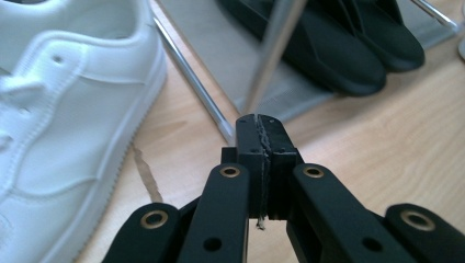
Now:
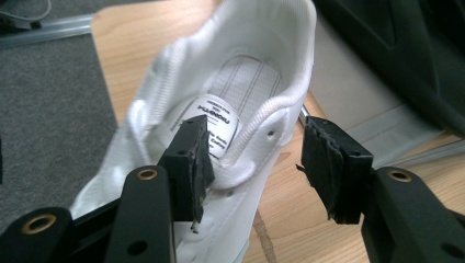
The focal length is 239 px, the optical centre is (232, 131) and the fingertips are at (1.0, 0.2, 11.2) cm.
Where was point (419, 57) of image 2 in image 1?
[296, 29]
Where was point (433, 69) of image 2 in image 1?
[308, 37]
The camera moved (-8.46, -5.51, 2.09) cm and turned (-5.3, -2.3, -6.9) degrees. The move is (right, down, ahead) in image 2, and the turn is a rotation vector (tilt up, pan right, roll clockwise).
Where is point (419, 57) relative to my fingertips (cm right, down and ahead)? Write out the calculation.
Same point in image 1: (296, 29)
Lens distortion: small
With the camera's turn undone = (296, 29) rotated by (5.3, 2.3, 6.9) degrees = (323, 10)
Shift in x = 323 - 419 = -96 px
Pixels from centre = 323 - 232 = 91 px
Depth = (focal length * move right - pixels from centre * move ahead) / shift = (239 * (-8.46) - 91 * 2.09) / (-96) = (-2021.94 - 190.19) / (-96) = -2212.13 / (-96) = 23.0 cm
Right of the camera ≈ 18.2 cm
Down from the camera ≈ -7.2 cm
From the fingertips = (right, down, depth) - fingertips = (18.2, -7.2, 23.0) - (1.0, 0.2, 11.2) = (17.2, -7.4, 11.8) cm
If I closed now, would that point be between the fingertips? no
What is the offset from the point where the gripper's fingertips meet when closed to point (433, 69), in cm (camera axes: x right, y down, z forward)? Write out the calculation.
Same point in image 1: (308, 37)
Lens distortion: small
With the camera's turn undone = (308, 37) rotated by (5.3, 2.3, 6.9) degrees = (335, 20)
Shift in x = 335 - 433 = -98 px
Pixels from centre = 335 - 232 = 103 px
Depth = (focal length * move right - pixels from centre * move ahead) / shift = (239 * (-8.46) - 103 * 2.09) / (-98) = (-2021.94 - 215.27) / (-98) = -2237.21 / (-98) = 22.8 cm
Right of the camera ≈ 19.4 cm
Down from the camera ≈ -6.0 cm
From the fingertips = (right, down, depth) - fingertips = (19.4, -6.0, 22.8) - (1.0, 0.2, 11.2) = (18.4, -6.2, 11.6) cm
If I closed now, would that point be between the fingertips? no
